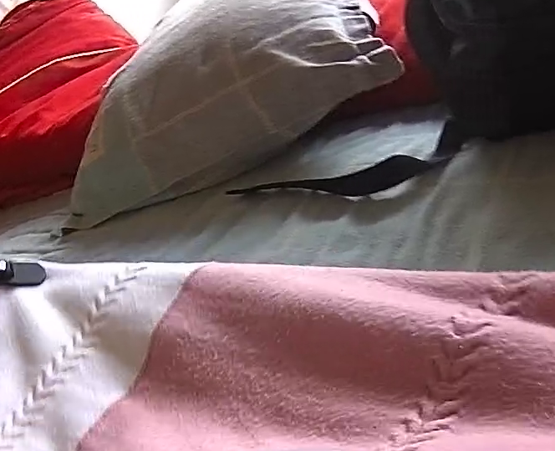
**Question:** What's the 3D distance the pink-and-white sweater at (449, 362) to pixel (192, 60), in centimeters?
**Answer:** Approximately 55.6 centimeters

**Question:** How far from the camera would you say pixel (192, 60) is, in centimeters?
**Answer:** Approximately 71.7 centimeters

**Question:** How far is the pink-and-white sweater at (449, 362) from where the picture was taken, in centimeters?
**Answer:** Approximately 25.4 centimeters

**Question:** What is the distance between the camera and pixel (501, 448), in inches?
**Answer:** Approximately 7.5 inches

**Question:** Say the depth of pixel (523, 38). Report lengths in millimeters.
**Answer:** Approximately 427 millimeters

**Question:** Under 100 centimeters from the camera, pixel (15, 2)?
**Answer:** No

